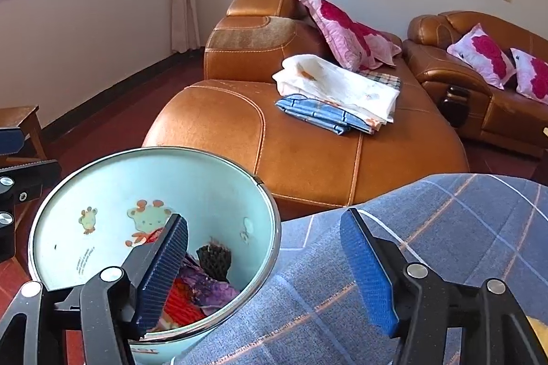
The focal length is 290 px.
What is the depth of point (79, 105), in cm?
155.6
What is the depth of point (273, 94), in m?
0.972
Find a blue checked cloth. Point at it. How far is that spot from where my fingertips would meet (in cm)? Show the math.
Where the fingertips would meet: pixel (262, 222), depth ≈ 12.9 cm
Blue checked cloth: pixel (315, 112), depth ≈ 81.1 cm
Ahead = object depth - fingertip depth = 81.1 - 12.9 = 68.2 cm
Right of the fingertips ≈ 15.4 cm
Down from the fingertips ≈ -12.0 cm
Total distance = √(ahead² + right² + down²) = √(68.2² + 15.4² + (-12.0)²) = 70.9 cm
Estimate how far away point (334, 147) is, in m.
0.758
